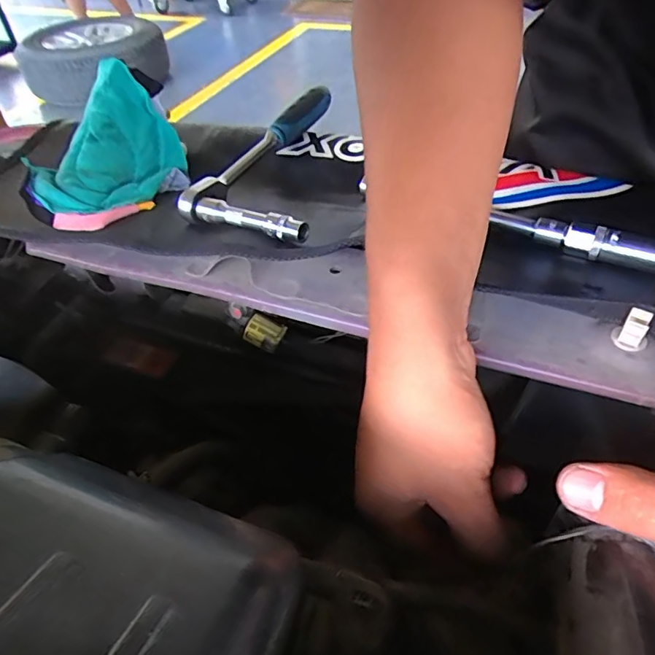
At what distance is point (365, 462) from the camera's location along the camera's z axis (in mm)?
247

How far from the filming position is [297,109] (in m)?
0.428

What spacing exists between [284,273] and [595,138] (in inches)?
12.50

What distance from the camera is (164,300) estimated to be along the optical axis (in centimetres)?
42.7

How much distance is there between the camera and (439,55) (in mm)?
252

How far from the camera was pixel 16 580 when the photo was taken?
0.126m

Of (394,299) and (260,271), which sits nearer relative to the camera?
(394,299)

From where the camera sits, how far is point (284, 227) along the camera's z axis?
1.081ft

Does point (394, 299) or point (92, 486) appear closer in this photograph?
point (92, 486)

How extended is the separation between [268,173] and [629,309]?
305 mm

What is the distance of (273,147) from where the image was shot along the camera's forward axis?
0.426 metres

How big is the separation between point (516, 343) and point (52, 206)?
0.332 meters

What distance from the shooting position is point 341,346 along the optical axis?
40.0cm

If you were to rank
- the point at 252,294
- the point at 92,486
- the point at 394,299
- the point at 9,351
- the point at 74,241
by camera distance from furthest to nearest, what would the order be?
the point at 9,351
the point at 74,241
the point at 252,294
the point at 394,299
the point at 92,486

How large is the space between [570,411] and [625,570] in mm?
179

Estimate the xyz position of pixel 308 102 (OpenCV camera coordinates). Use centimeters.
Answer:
(-1.7, -19.8, 44.0)

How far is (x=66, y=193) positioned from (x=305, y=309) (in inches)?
8.36

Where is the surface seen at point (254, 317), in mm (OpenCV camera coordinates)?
(-51, -7, 345)

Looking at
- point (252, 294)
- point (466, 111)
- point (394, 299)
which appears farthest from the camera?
point (252, 294)

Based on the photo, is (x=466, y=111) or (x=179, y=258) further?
(x=179, y=258)

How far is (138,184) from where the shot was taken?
401mm

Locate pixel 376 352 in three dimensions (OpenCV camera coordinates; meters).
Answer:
(0.023, 0.012, 0.237)

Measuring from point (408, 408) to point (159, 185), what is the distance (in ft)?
0.964
